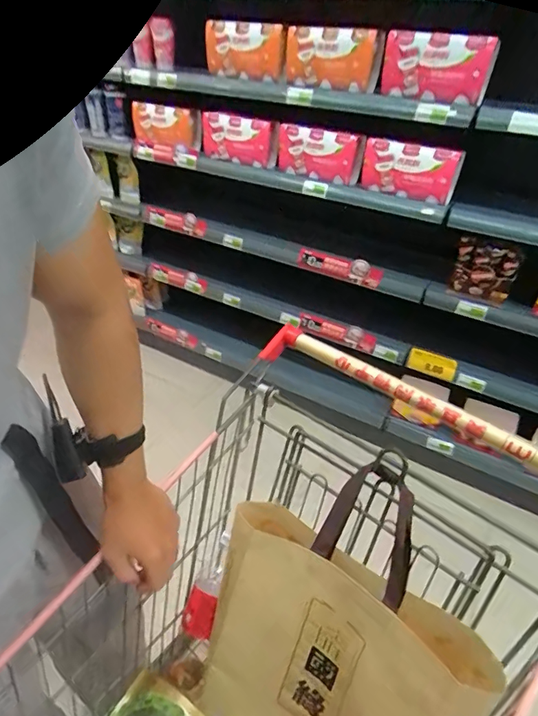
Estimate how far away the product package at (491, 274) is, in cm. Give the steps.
Endpoints: (454, 261), (517, 276)
True size ≈ 17.9 cm
Size in the image = sqrt((517 - 454)^2 + (276 - 261)^2) = 65 px
Focal length ≈ 450 px
Depth = focal length * true size / size in the image = 450 * 17.9 / 65 = 123.9 cm
